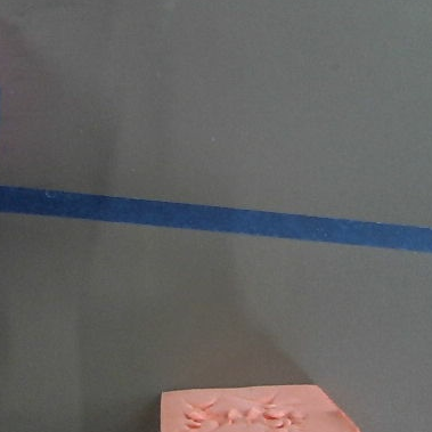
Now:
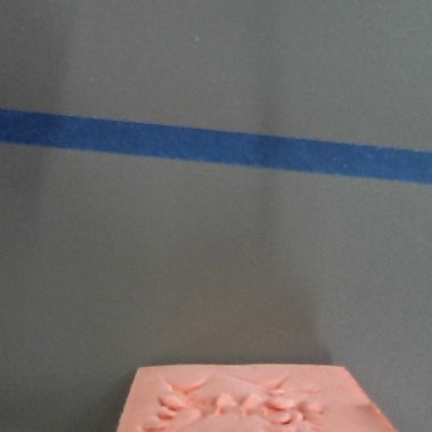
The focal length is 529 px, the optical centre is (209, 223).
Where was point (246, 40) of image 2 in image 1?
[250, 140]
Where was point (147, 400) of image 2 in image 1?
[176, 415]
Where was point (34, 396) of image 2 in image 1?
[85, 416]
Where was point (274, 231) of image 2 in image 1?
[271, 285]
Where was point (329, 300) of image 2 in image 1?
[314, 338]
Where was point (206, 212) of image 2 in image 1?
[220, 270]
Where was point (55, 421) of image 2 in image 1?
out of view
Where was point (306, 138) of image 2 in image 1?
[295, 214]
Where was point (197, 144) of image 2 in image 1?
[213, 218]
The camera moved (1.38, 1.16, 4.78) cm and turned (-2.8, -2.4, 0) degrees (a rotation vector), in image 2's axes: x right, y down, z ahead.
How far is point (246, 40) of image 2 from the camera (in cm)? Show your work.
In image 1: (250, 140)
Lens distortion: small
Corrected for the turn = (250, 140) rotated by (2.8, 2.4, 0) degrees = (273, 113)
Shift in y = 113 - 40 = 73 px
Pixels from centre = 113 - 223 = -110 px
Depth = (focal length * move down - pixels from centre * move ahead) / shift = (529 * 1.16 - (-110) * 4.78) / 73 = (613.64 - (-525.8)) / 73 = 1139.44 / 73 = 15.6 cm
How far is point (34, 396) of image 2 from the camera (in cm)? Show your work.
In image 1: (85, 416)
Lens distortion: small
Corrected for the turn = (85, 416) rotated by (2.8, 2.4, 0) degrees = (110, 386)
Shift in x = 110 - 34 = 76 px
Pixels from centre = 110 - 209 = -99 px
Depth = (focal length * move right - pixels from centre * move ahead) / shift = (529 * 1.38 - (-99) * 4.78) / 76 = (730.02 - (-473.22)) / 76 = 1203.24 / 76 = 15.8 cm
